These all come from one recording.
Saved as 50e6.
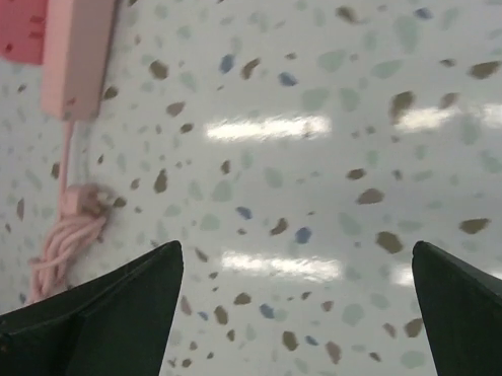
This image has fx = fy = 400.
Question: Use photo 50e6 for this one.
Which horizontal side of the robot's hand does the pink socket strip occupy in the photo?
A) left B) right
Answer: A)

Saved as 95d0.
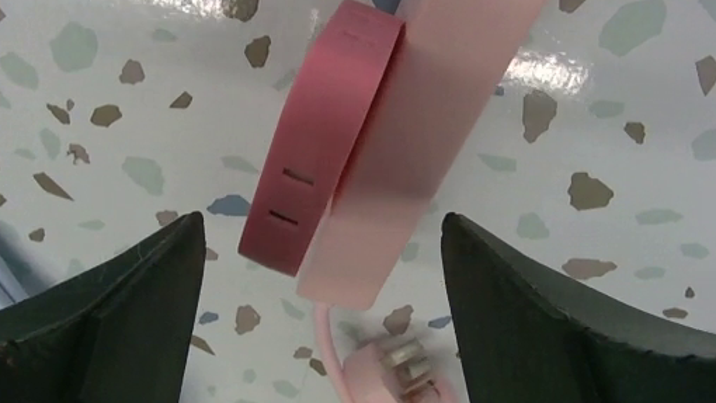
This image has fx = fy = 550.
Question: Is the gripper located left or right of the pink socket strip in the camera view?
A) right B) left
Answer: B)

